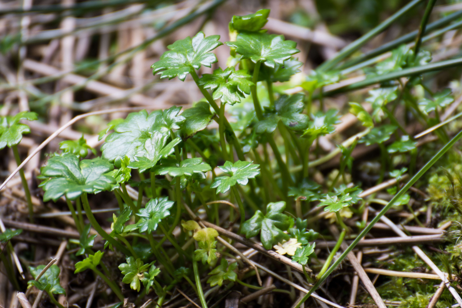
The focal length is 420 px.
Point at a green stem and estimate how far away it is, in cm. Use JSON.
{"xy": [217, 112], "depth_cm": 15.0}
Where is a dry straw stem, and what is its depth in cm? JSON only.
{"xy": [402, 274], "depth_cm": 15.6}
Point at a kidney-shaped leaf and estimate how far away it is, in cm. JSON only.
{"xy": [75, 177], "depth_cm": 13.5}
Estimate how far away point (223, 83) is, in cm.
14.4
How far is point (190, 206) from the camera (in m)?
0.163
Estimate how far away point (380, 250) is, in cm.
16.7
